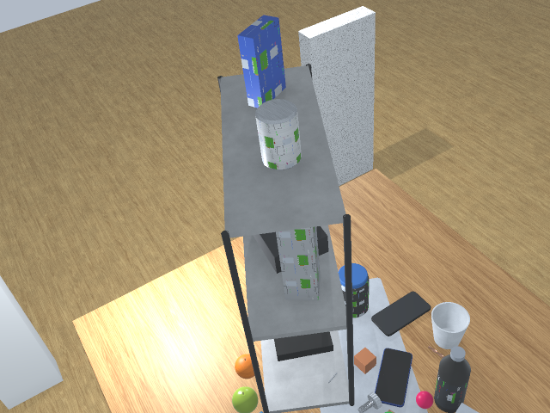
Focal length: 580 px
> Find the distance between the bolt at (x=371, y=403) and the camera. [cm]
The bolt at (x=371, y=403) sits about 135 cm away.
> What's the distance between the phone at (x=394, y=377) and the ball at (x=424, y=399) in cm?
About 10 cm, straight-line.
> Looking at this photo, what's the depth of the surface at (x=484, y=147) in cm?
It's about 308 cm away.
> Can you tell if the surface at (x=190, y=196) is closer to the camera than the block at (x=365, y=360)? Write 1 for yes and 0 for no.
0
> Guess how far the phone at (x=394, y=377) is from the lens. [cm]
Around 141 cm.
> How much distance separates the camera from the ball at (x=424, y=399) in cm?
The depth is 133 cm.
